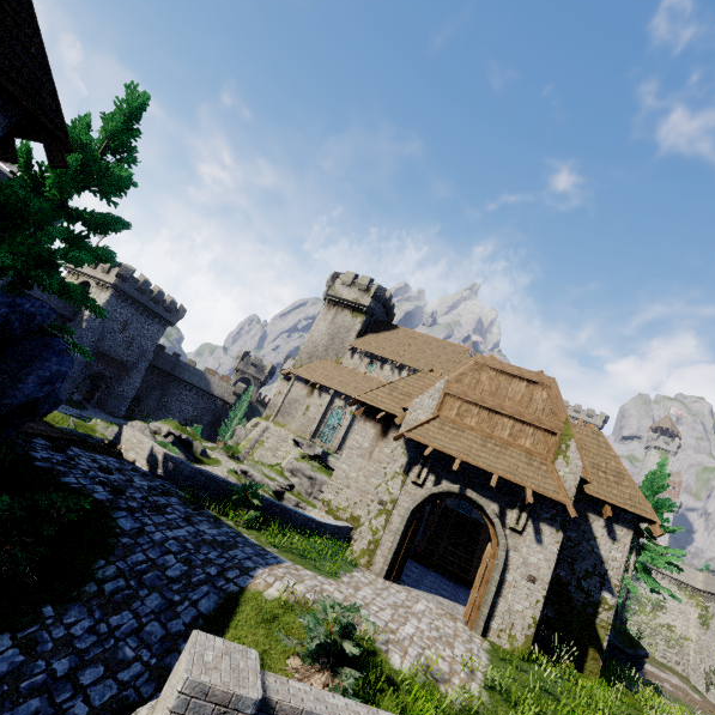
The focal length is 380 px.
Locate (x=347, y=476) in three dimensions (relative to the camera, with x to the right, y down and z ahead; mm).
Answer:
(-413, 5608, 18042)

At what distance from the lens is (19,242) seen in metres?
9.00

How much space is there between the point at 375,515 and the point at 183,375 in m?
54.3

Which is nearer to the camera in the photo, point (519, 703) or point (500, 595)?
point (519, 703)

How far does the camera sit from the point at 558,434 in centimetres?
1365

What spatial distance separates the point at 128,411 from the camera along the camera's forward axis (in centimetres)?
5713

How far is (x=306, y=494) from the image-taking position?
74.6ft

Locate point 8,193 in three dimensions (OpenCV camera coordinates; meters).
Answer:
(-8.06, -3.79, 9.04)

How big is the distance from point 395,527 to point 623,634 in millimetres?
15192

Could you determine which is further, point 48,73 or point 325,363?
point 325,363

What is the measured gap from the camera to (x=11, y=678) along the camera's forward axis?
529 cm

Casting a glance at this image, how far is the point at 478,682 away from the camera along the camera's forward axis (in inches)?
336

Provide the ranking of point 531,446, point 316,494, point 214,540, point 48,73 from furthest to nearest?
point 316,494 > point 531,446 > point 214,540 > point 48,73

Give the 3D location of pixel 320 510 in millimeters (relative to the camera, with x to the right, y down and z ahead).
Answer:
(-1679, 7116, 17754)

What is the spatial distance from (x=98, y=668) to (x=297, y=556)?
595cm

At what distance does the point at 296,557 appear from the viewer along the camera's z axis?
11137 mm

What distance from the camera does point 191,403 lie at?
6073 centimetres

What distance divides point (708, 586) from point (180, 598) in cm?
8607

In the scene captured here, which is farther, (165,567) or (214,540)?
(214,540)

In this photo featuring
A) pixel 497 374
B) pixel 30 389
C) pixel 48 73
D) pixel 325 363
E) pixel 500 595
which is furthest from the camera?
pixel 325 363

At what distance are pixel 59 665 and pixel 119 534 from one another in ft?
9.19

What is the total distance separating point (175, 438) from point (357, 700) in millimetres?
23642

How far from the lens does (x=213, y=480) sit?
1338cm
